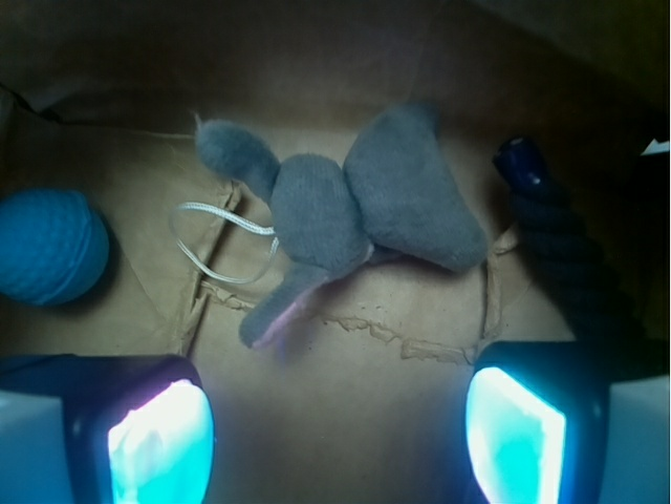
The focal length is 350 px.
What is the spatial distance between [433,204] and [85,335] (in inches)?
5.30

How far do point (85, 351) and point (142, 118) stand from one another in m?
0.10

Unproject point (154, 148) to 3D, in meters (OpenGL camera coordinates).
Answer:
(-0.067, 0.044, -0.139)

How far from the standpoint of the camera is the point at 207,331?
5.02 inches

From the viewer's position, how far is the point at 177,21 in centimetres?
11.0

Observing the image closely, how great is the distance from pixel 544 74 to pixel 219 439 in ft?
0.54

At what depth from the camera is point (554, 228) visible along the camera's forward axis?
99 mm

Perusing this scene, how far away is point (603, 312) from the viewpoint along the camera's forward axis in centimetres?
10.0

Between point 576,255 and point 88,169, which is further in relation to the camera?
point 88,169

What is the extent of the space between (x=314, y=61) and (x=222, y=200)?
6.0cm

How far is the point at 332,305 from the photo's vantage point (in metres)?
0.13

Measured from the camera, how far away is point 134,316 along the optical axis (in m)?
0.13

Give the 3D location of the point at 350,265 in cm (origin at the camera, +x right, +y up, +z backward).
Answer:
(0.9, -0.2, -9.9)

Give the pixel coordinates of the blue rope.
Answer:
[561,247]

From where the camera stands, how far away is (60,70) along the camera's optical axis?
0.12 meters

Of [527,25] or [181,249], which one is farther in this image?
[181,249]

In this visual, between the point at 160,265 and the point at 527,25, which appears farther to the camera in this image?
the point at 160,265

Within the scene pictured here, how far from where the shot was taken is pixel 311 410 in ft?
0.40
